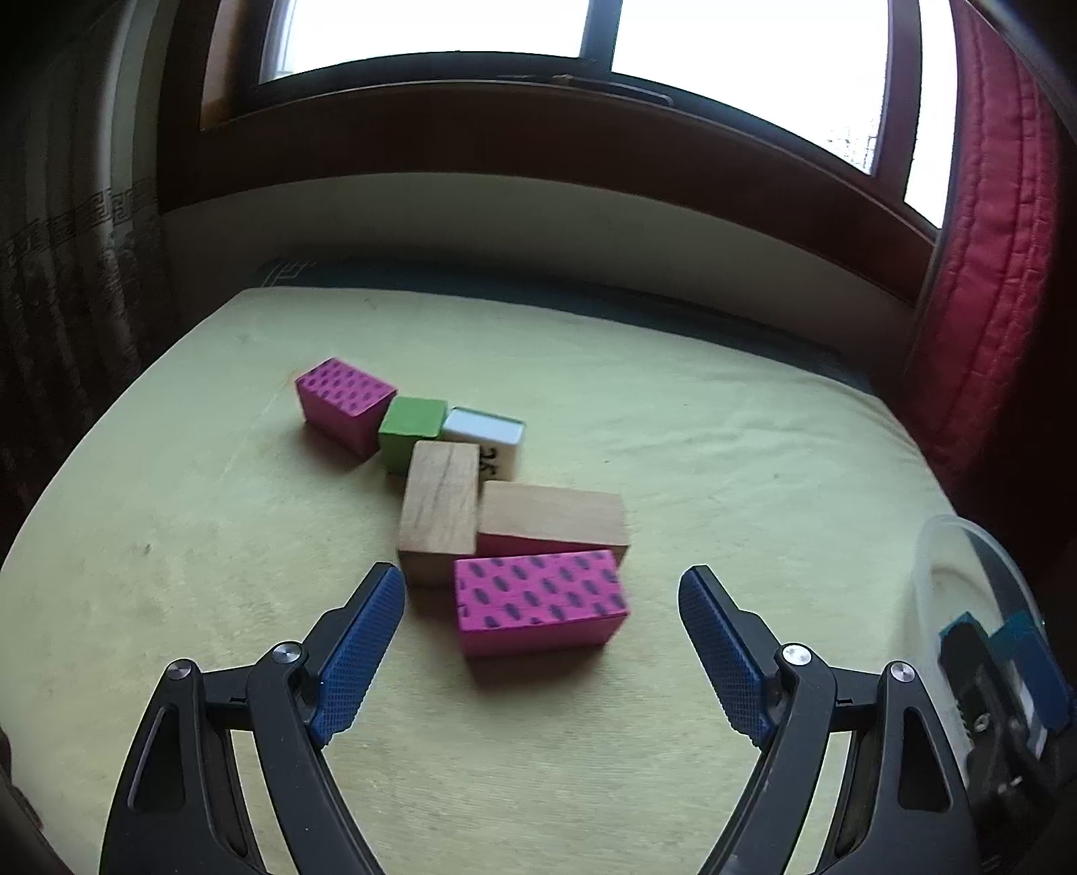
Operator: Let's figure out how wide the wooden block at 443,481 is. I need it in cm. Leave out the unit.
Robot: 2.9
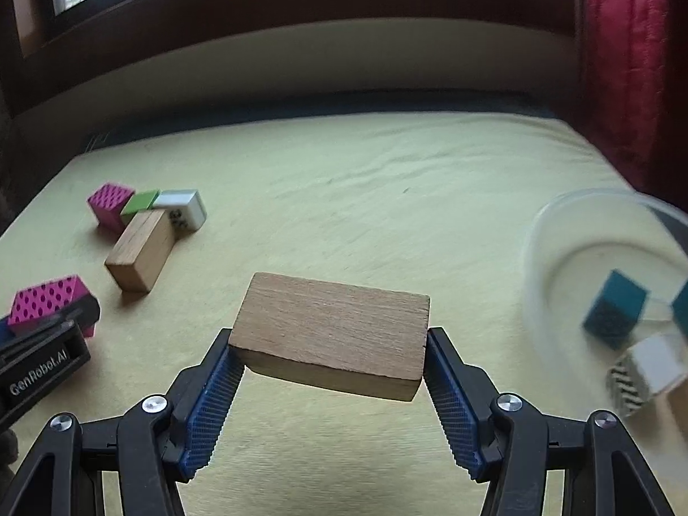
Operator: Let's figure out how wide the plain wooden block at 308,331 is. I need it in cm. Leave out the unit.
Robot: 3.3
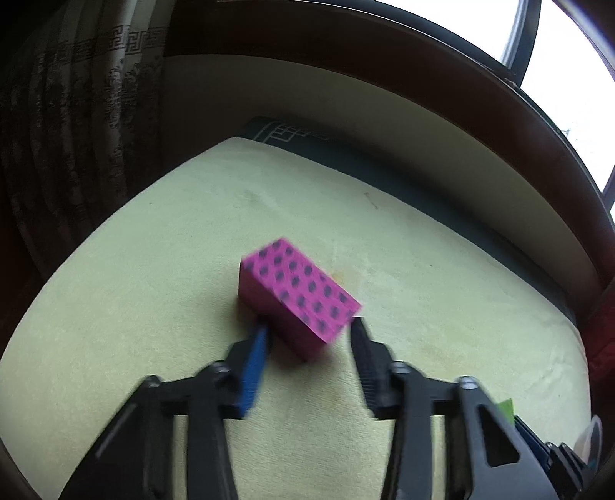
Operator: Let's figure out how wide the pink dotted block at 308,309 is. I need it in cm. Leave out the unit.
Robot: 3.4
